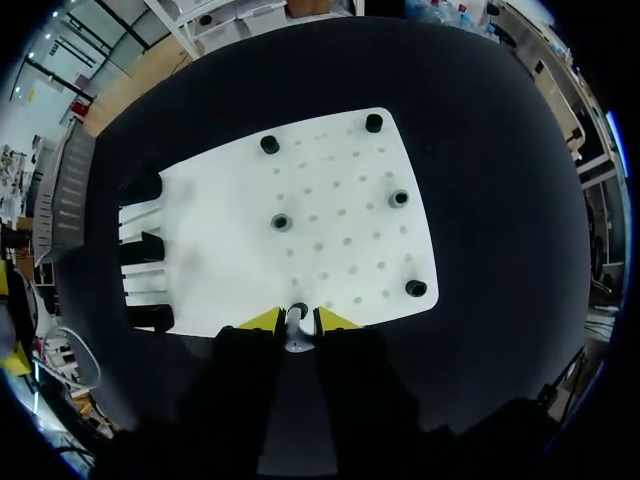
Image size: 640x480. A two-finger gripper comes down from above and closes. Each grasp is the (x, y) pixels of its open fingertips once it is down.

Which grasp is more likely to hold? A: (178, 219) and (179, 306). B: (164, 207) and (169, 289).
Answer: B

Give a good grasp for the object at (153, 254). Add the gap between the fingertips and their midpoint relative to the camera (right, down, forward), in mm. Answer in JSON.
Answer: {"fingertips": [[159, 215], [164, 282]], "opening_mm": 59, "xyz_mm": [-124, 13, 149]}

